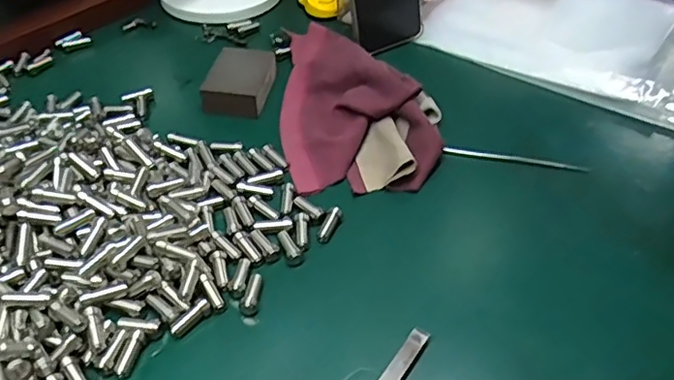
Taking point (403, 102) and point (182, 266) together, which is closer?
point (182, 266)

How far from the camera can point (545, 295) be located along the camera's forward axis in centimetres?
43.1

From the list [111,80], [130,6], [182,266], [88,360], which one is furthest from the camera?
[130,6]

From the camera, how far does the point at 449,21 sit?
0.63m

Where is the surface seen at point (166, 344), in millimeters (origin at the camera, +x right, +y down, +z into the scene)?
(-103, 93, 348)

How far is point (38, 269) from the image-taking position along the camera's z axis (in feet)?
1.18

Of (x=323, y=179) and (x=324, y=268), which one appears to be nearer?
(x=324, y=268)

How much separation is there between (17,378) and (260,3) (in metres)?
0.46

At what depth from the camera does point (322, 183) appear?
0.45 meters

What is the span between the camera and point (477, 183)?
1.436 feet

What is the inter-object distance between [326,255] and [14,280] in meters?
0.20

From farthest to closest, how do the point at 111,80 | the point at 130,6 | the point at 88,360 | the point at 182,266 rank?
the point at 130,6
the point at 111,80
the point at 182,266
the point at 88,360

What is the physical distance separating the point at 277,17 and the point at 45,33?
23.9cm

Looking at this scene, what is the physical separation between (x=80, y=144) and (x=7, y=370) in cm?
18.5

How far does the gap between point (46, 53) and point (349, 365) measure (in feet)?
1.48

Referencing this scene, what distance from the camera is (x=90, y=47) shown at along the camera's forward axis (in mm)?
603

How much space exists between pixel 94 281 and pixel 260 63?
258mm

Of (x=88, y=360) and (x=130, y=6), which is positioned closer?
(x=88, y=360)

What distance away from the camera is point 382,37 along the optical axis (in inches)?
25.28

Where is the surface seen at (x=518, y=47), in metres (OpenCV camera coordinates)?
(0.179, -0.140, 0.572)

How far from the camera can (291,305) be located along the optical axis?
37.1 cm

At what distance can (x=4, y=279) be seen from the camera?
14.20 inches

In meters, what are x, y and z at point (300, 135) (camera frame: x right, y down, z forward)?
(-0.030, -0.046, 0.483)
